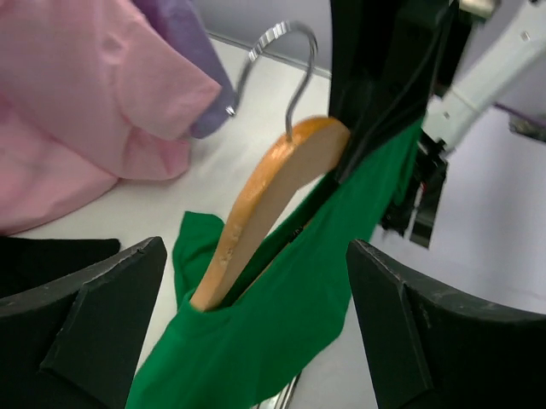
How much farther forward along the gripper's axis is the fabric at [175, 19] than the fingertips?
~35.8 centimetres.
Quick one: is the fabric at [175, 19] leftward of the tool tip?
Yes.
